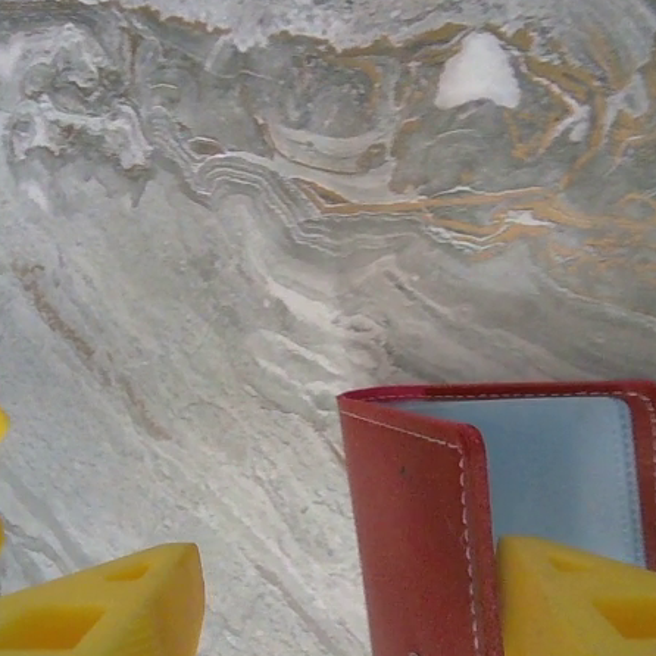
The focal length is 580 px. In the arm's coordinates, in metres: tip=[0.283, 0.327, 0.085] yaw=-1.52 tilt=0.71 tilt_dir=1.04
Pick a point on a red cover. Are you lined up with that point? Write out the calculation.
Red cover: pixel (416, 466)
Going straight down, the gripper lands at: (395, 535)
Offset right in the picture ~ 0.006 m
Offset up in the picture ~ 0.015 m
Picture right, in the arm's axes = (cos(yaw), sin(yaw)) = (cos(-1.52), sin(-1.52)) = (0.051, -0.999)
Picture up, in the arm's axes = (-sin(yaw), cos(yaw)) = (0.999, 0.051)
Move = offset right * picture right + offset up * picture up = 0.006 * (0.051, -0.999) + 0.015 * (0.999, 0.051) = (0.015, -0.005) m
Target = tip + move = (0.283, 0.327) + (0.015, -0.005) = (0.298, 0.322) m
Length of the move = sqrt(0.015**2 + (-0.005)**2) = 0.016 m
Lined up (within 0.02 m)? 0.016 < 0.02, so yes
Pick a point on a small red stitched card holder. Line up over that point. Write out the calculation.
Small red stitched card holder: pixel (455, 466)
Going straight down, the gripper lands at: (395, 535)
Offset right in the picture ~ 0.016 m
Offset up in the picture ~ 0.018 m
Picture right, in the arm's axes = (cos(yaw), sin(yaw)) = (cos(-1.52), sin(-1.52)) = (0.051, -0.999)
Picture up, in the arm's axes = (-sin(yaw), cos(yaw)) = (0.999, 0.051)
Move = offset right * picture right + offset up * picture up = 0.016 * (0.051, -0.999) + 0.018 * (0.999, 0.051) = (0.019, -0.015) m
Target = tip + move = (0.283, 0.327) + (0.019, -0.015) = (0.302, 0.312) m
Length of the move = sqrt(0.019**2 + (-0.015)**2) = 0.024 m
Lined up to begin with (within 0.02 m)? 0.024 >= 0.02, so no
